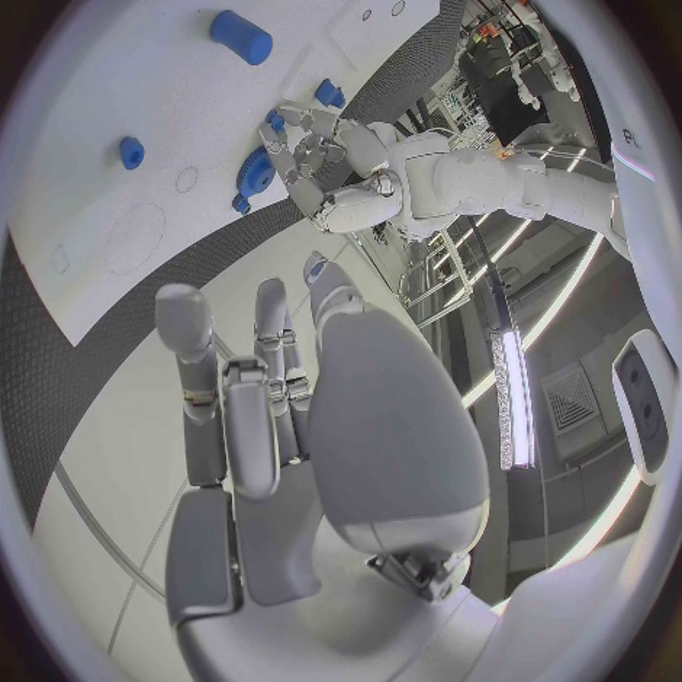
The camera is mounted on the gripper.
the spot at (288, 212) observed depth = 0.43 m.
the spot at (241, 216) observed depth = 0.26 m.
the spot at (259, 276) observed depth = 0.98 m.
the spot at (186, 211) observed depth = 0.15 m.
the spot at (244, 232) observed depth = 0.32 m.
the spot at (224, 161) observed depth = 0.15 m.
